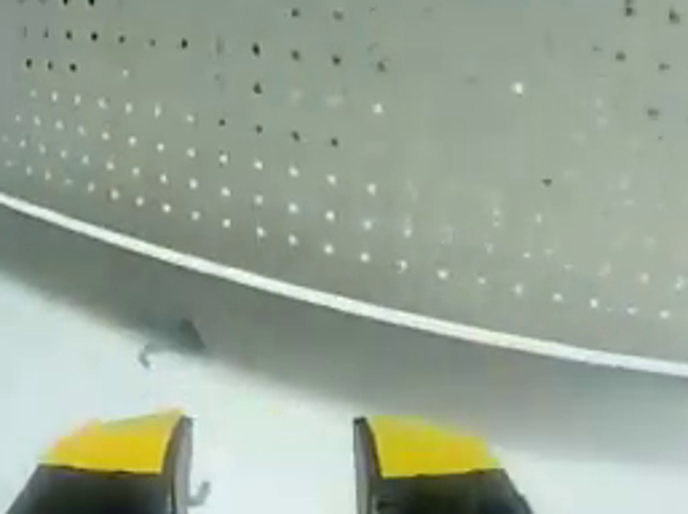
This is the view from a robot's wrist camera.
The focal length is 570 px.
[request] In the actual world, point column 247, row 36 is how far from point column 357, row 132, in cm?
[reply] ~8.7 centimeters.
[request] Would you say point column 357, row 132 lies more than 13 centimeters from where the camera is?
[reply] Yes.
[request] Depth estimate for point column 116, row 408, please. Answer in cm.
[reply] ~31.1 centimeters.
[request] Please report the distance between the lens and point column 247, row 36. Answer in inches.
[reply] ~12.3 inches.
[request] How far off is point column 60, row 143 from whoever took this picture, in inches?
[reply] ~16.2 inches.
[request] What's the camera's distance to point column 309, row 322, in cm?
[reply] ~39.1 centimeters.
